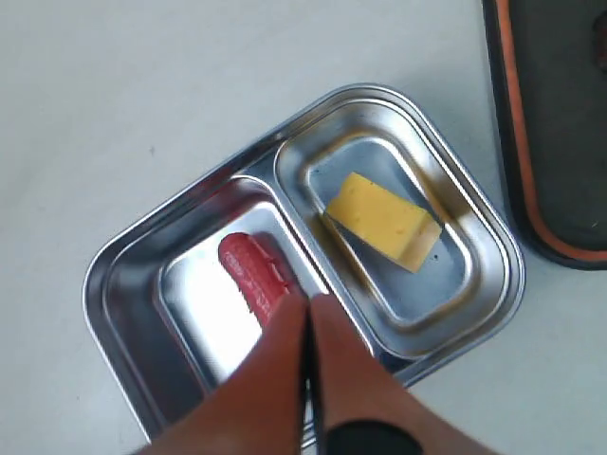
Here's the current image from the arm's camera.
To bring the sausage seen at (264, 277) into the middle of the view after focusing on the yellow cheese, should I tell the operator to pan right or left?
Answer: Left
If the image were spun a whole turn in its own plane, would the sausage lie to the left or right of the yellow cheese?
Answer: Left
